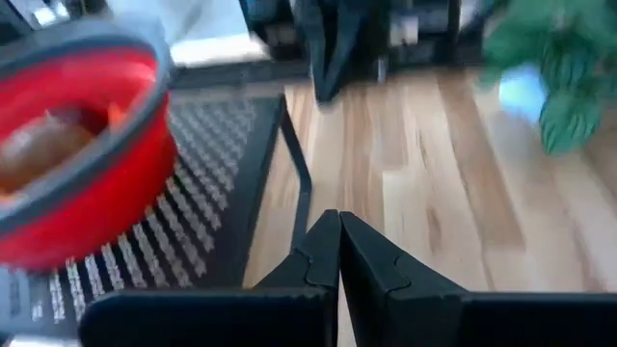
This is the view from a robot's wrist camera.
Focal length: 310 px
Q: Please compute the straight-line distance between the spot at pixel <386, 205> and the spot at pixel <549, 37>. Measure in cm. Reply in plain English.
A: The spot at pixel <386, 205> and the spot at pixel <549, 37> sit about 24.3 centimetres from each other.
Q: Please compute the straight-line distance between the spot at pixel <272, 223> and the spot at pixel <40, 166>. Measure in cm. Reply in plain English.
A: The spot at pixel <272, 223> and the spot at pixel <40, 166> sit about 21.7 centimetres from each other.
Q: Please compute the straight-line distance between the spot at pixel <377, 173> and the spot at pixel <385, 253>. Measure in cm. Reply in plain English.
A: The spot at pixel <377, 173> and the spot at pixel <385, 253> sit about 31.7 centimetres from each other.
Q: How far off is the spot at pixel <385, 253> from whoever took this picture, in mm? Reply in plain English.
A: In this image, the depth of the spot at pixel <385, 253> is roughly 74 millimetres.
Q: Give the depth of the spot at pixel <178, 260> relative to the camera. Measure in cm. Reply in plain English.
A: From the lens, the spot at pixel <178, 260> is about 19.5 centimetres away.
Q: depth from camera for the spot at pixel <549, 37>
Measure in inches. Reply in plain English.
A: The camera is separated from the spot at pixel <549, 37> by 12.6 inches.
